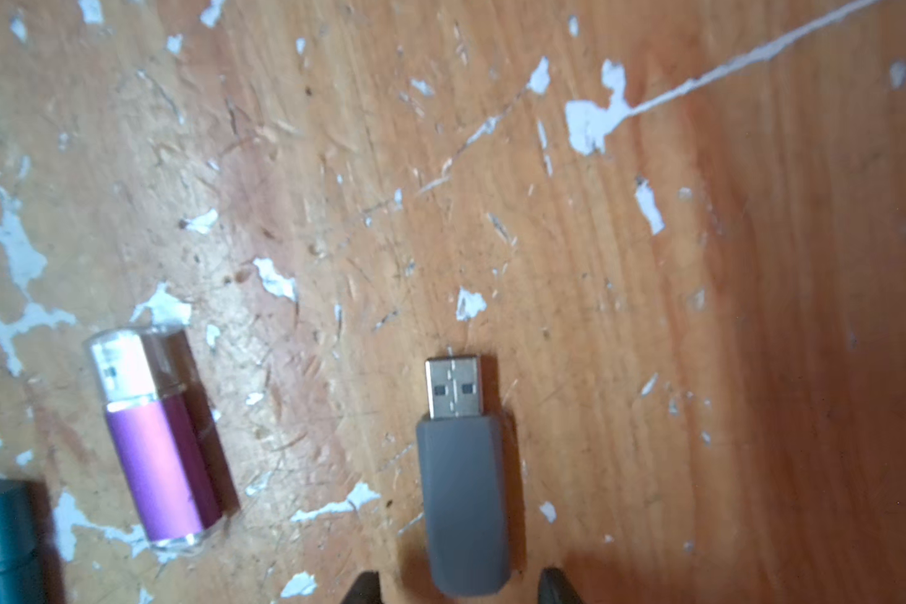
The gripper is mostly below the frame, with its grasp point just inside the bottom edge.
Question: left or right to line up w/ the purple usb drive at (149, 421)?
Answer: left

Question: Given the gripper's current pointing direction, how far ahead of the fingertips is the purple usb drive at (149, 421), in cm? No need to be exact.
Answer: 2

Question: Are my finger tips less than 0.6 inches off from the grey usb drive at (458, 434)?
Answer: no

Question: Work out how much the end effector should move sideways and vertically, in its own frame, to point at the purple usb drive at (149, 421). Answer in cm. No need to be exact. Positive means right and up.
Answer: (-7, 3)

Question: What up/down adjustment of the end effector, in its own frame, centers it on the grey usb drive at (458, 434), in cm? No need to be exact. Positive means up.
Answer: 3

